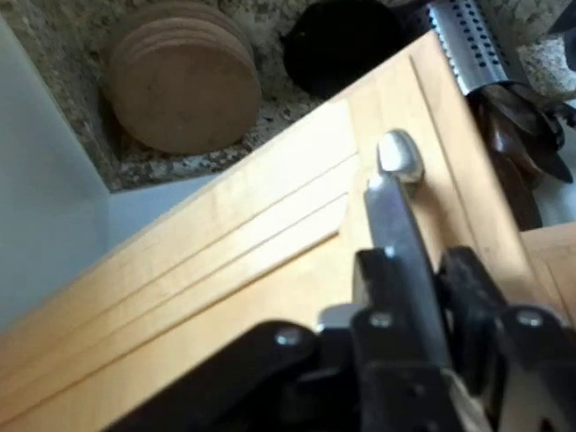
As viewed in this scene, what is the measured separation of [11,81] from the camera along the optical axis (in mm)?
657

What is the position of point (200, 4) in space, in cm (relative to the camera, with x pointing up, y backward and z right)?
(25.3, -79.3, -10.4)

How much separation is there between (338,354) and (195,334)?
13.9 cm

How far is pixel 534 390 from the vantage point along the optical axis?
0.104 m

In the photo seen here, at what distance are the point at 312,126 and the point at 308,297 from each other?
6.5cm

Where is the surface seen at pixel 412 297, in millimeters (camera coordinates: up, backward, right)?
(-20, -160, 31)

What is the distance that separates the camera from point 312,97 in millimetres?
908

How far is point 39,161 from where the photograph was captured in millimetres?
679

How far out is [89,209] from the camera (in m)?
0.802

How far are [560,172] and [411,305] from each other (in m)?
0.582

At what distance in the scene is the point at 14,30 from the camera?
680 millimetres

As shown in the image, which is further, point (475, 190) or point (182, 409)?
point (475, 190)

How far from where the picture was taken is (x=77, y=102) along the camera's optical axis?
0.778m

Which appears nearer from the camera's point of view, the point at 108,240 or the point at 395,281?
the point at 395,281

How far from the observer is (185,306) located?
260 mm

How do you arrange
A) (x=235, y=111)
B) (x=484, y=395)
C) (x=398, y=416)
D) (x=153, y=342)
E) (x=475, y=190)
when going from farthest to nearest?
(x=235, y=111) > (x=153, y=342) > (x=475, y=190) > (x=484, y=395) > (x=398, y=416)

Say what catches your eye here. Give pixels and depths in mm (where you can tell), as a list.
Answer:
- door (128,390)
- handle (391,213): 180 mm

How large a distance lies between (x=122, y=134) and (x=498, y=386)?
0.822 metres
